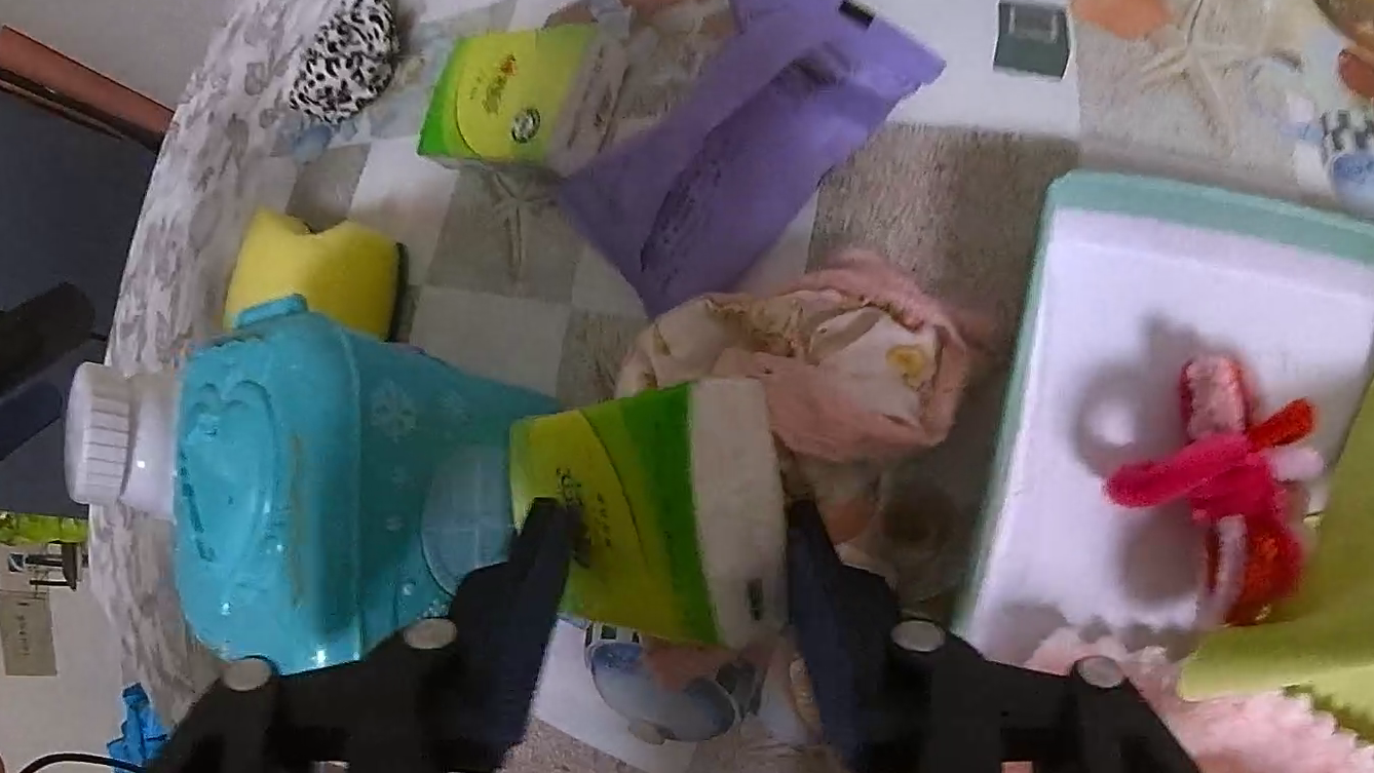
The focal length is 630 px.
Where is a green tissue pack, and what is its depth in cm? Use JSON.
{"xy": [655, 498], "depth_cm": 10.3}
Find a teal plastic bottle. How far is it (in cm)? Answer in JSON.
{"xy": [294, 477], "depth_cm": 9.7}
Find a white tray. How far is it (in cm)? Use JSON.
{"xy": [1170, 209], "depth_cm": 9.4}
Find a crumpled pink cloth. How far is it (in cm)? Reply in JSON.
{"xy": [861, 364], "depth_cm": 12.5}
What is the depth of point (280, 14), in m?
0.363
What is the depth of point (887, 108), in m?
0.130
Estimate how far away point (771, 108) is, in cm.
13.1
